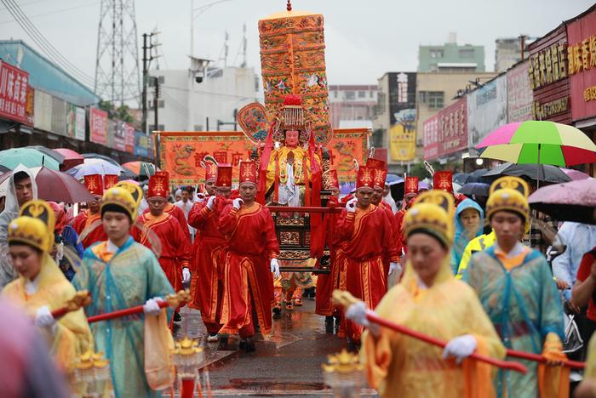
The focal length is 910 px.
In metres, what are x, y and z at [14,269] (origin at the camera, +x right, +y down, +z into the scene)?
(-2.29, 0.57, 7.31)

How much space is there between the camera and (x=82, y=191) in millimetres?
9570

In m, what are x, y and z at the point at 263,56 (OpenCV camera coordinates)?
(-0.52, -2.16, 13.73)

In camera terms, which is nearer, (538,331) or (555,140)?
(538,331)

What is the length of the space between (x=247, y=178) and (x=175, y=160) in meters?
5.71

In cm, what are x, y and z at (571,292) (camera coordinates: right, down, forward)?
(184, 63, 607)

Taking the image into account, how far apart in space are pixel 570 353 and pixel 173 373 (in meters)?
2.92

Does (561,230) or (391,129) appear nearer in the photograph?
(561,230)

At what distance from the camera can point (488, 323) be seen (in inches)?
186

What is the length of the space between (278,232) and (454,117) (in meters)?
21.4

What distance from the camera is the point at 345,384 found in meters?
4.53

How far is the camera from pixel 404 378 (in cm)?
479

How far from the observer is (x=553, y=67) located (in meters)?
18.9

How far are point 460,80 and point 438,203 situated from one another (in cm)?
5241

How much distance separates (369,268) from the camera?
34.4 ft

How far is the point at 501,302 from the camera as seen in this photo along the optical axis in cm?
546

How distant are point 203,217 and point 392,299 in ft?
21.9

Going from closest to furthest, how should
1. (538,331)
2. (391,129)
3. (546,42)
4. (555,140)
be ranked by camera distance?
1. (538,331)
2. (555,140)
3. (546,42)
4. (391,129)

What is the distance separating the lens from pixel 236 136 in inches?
630

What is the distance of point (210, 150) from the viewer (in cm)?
1606

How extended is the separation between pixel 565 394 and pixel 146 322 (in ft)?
8.81

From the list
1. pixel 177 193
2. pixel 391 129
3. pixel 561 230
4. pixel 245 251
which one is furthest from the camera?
pixel 391 129

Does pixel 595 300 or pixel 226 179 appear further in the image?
pixel 226 179
